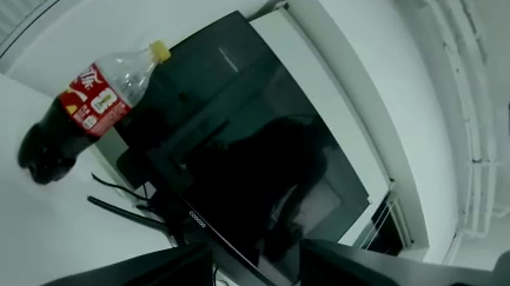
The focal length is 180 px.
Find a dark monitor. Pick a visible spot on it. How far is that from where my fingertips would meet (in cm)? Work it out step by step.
Where the fingertips would meet: pixel (273, 236), depth ≈ 11.0 cm
Dark monitor: pixel (223, 131), depth ≈ 35.3 cm
Ahead = object depth - fingertip depth = 35.3 - 11.0 = 24.3 cm
Right of the fingertips ≈ -8.5 cm
Down from the fingertips ≈ -10.1 cm
Distance = sqrt(ahead^2 + right^2 + down^2) = sqrt(24.3^2 + (-8.5)^2 + (-10.1)^2) = 27.7 cm
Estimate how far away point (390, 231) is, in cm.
124.5
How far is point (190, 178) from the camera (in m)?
0.338
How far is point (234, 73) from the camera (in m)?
0.357
